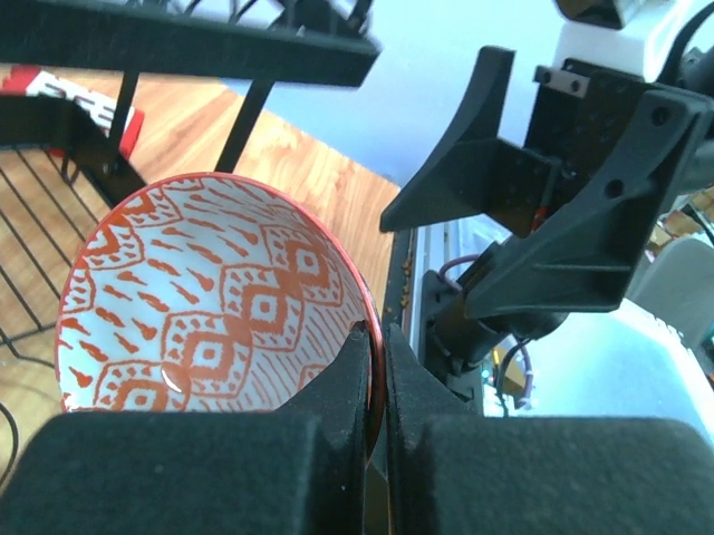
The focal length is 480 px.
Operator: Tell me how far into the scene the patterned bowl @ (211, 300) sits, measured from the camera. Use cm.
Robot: 19.0 centimetres
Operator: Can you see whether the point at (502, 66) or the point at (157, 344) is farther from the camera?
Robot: the point at (502, 66)
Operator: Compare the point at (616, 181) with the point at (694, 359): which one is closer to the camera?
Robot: the point at (616, 181)
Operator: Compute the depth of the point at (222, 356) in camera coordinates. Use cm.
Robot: 19.3 centimetres
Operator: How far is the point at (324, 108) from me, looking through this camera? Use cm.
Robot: 67.5 centimetres
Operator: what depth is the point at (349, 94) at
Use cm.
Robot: 66.0 centimetres
